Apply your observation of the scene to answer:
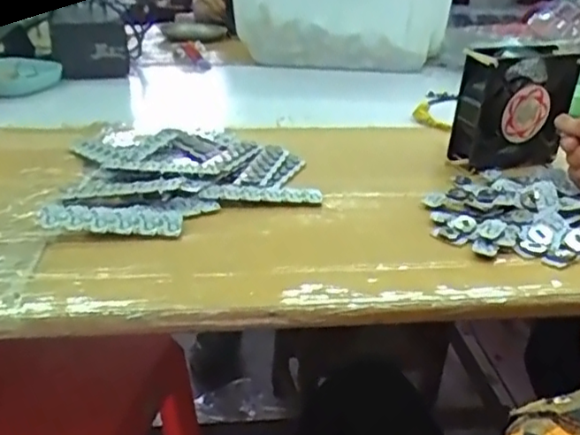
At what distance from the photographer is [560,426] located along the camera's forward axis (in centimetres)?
32.5

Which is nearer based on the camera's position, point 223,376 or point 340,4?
point 340,4

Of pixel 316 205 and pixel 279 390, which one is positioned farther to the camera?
pixel 279 390

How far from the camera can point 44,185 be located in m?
0.579

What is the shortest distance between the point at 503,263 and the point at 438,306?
3.20 inches

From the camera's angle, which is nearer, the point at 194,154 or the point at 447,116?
the point at 194,154

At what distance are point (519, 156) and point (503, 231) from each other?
193 millimetres

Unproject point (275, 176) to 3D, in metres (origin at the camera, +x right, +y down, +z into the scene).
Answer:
(-0.014, -0.039, 0.607)

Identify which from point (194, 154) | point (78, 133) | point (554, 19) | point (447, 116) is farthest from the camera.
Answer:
point (554, 19)

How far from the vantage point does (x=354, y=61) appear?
1.067 metres

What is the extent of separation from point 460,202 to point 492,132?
0.114 metres

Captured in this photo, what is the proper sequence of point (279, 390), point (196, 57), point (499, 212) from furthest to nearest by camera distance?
1. point (279, 390)
2. point (196, 57)
3. point (499, 212)

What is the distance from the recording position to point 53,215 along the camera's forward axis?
1.608ft

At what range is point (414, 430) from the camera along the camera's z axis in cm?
122.6

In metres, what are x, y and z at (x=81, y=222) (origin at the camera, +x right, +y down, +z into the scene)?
(-0.157, 0.004, 0.491)

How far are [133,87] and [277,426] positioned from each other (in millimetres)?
657

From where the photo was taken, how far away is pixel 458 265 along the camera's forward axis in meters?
0.485

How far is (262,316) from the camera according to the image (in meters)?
0.414

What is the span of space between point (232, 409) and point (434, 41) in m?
0.880

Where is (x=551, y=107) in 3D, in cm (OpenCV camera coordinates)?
(26.2, -11.0, 64.3)

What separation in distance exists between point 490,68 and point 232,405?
1.053 meters

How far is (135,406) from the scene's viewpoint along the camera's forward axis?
2.564 ft

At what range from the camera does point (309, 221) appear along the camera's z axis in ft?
1.805
